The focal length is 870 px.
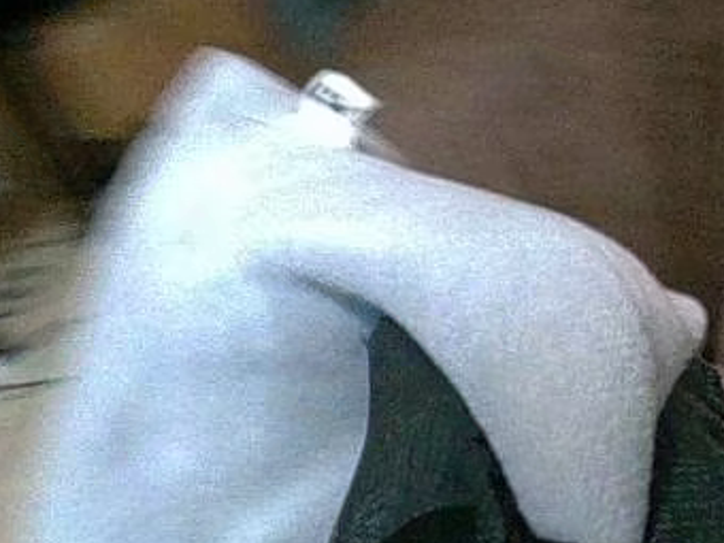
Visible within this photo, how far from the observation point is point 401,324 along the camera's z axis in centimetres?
7.6

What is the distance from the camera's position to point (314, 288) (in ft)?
0.304

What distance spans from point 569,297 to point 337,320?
0.036 metres

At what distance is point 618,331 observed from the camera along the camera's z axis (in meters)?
0.062

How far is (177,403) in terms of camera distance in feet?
0.359

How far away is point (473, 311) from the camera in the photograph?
6.5 cm

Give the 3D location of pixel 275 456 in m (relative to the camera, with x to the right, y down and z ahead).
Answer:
(-0.010, 0.022, 0.104)

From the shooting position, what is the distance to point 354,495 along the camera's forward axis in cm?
6.3

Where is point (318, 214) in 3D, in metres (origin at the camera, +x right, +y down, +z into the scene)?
(-0.004, -0.006, 0.093)

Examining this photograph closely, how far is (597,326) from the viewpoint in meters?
0.062

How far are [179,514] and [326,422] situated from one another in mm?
25

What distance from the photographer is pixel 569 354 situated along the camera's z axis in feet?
0.200

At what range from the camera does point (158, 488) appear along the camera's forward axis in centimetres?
11.3

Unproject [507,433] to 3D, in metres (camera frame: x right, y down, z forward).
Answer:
(0.010, 0.011, 0.059)
